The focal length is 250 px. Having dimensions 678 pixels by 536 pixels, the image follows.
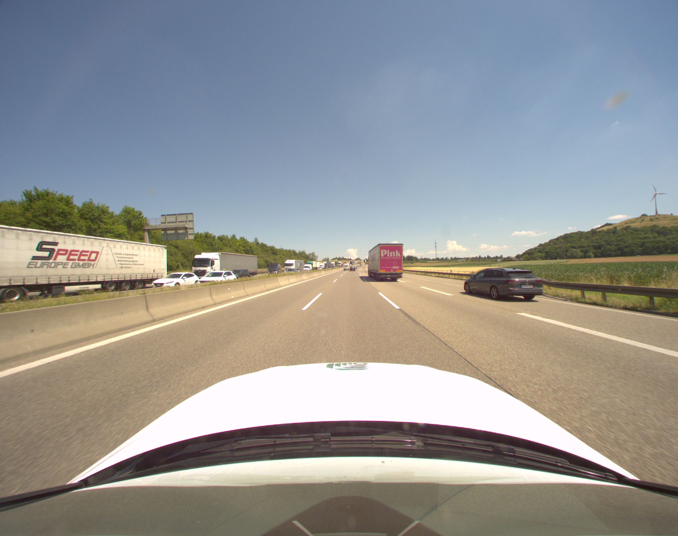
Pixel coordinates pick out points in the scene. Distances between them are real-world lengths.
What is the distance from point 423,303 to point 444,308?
133 centimetres

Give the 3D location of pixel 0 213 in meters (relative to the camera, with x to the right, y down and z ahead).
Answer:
(-39.94, -6.12, 29.49)

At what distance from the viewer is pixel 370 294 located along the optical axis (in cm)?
1459

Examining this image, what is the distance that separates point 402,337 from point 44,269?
70.6 ft

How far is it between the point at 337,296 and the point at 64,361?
1061 centimetres

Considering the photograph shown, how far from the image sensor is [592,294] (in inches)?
470

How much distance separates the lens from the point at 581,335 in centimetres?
555

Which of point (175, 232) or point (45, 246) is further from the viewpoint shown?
point (175, 232)

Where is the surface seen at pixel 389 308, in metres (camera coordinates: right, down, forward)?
(1.72, 1.55, 9.51)

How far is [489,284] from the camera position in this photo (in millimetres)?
12360

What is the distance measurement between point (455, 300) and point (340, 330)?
7.61 metres

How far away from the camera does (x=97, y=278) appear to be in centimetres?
1833

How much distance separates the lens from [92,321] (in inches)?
234

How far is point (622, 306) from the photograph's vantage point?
29.7 ft

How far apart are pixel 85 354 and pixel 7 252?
52.5ft

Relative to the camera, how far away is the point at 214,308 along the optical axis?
10.2 meters

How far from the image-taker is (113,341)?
18.0 ft

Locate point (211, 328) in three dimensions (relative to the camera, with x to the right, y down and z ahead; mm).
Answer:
(-3530, 1616, 6761)

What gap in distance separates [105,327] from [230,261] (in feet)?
112

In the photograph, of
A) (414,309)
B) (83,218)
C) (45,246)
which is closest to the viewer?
(414,309)

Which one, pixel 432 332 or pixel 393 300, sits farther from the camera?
pixel 393 300

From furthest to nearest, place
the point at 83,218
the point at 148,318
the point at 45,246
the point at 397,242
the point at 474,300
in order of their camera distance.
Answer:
the point at 83,218
the point at 397,242
the point at 45,246
the point at 474,300
the point at 148,318

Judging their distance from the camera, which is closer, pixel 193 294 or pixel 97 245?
pixel 193 294
